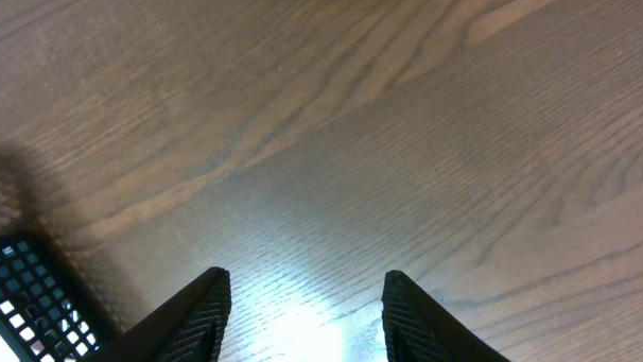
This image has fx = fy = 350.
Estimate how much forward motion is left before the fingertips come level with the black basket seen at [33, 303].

4.9 inches.

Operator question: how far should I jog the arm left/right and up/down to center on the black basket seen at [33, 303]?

Left by 8.3 inches / down by 5.3 inches.

